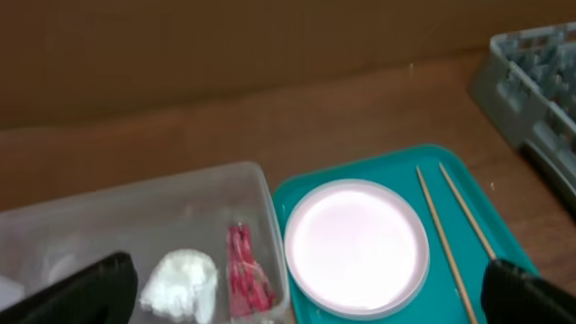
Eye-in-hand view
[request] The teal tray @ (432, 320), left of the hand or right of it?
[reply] right
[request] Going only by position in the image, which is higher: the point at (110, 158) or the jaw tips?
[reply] the point at (110, 158)
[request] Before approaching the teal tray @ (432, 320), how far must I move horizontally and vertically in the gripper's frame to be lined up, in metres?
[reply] right: 0.146 m, down: 0.305 m
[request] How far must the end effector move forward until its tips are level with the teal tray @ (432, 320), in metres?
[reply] 0.222 m
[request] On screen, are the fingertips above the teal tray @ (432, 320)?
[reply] yes
